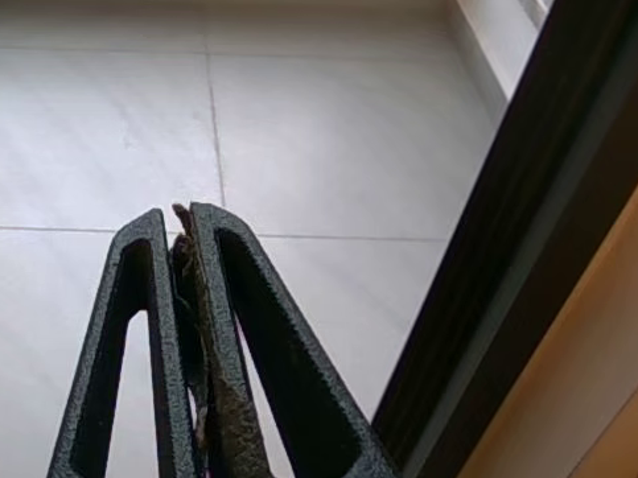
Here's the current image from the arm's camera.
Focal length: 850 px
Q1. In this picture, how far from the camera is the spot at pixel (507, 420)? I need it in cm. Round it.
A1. 65

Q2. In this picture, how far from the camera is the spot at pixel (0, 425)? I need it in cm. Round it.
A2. 117

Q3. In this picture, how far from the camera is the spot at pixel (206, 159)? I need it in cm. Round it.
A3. 169

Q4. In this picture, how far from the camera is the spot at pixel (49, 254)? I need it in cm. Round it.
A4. 143

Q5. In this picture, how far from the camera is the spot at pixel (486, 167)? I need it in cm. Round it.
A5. 62

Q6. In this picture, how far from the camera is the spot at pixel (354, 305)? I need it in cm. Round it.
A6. 149

